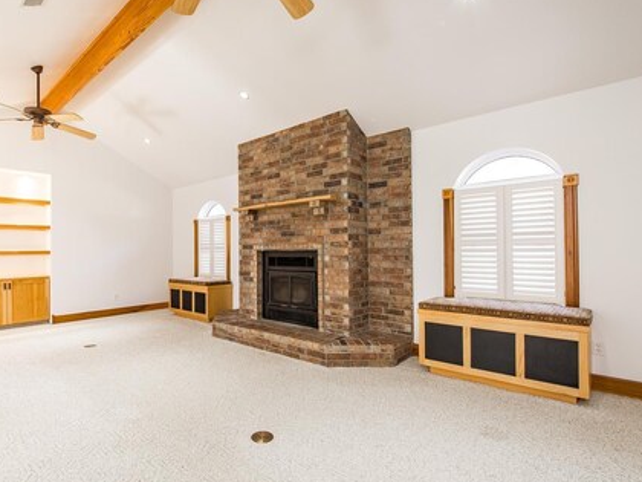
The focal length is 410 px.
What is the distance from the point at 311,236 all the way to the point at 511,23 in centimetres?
297

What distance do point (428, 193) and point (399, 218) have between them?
44 centimetres

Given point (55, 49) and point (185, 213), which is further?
point (185, 213)

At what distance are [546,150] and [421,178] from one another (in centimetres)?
124

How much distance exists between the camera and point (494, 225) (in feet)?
14.4

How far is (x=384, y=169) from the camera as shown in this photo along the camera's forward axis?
16.6 ft

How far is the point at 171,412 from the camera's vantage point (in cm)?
312

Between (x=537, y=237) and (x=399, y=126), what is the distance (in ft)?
6.21

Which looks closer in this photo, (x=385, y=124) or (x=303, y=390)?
(x=303, y=390)

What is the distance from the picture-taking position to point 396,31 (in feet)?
12.0

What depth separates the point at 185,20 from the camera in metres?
4.03

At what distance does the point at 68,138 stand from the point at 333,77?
5.16m

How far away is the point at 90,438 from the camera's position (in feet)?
8.71

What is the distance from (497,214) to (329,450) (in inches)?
116

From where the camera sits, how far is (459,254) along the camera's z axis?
4.60 m

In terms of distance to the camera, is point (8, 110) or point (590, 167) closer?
point (590, 167)

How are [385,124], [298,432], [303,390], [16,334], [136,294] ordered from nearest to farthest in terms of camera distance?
[298,432]
[303,390]
[385,124]
[16,334]
[136,294]

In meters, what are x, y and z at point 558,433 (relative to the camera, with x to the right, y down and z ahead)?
(1.60, 1.32, 2.95)

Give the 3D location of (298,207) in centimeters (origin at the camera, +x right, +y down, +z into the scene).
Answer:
(-31, -44, 538)

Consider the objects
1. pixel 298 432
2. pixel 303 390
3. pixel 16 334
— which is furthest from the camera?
pixel 16 334

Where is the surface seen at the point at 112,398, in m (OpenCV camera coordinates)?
(-1.80, 1.35, 3.36)

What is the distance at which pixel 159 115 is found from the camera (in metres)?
5.95

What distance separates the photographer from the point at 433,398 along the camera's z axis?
3.56 meters
